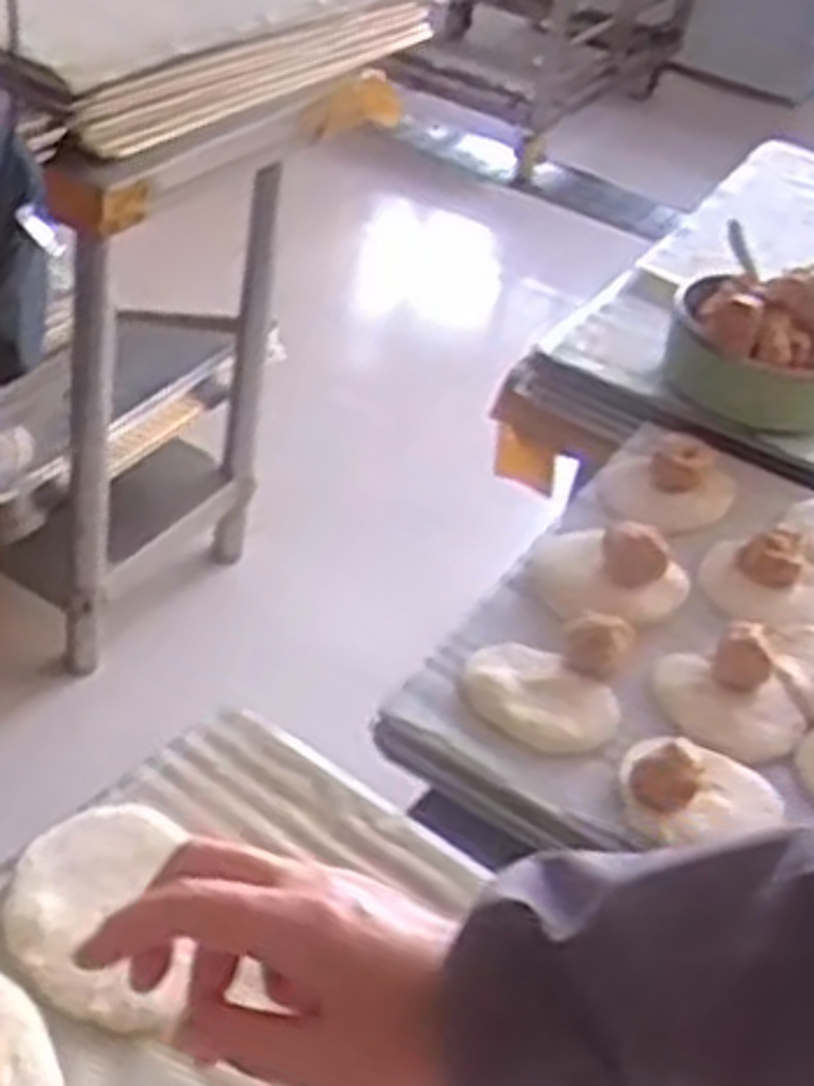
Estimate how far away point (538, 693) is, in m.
0.848
